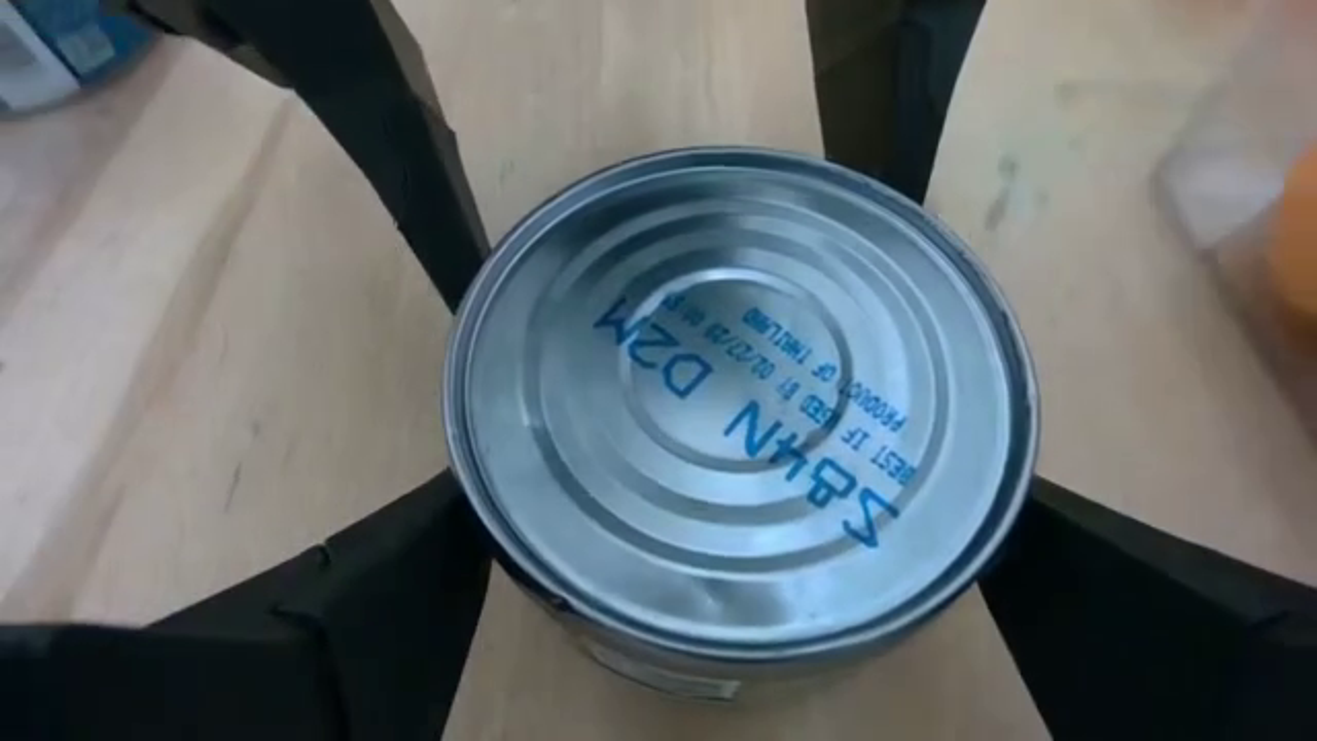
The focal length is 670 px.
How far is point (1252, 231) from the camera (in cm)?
16.5
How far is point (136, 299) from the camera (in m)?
0.160
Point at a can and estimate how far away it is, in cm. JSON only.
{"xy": [743, 390], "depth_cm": 8.5}
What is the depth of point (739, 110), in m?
0.196
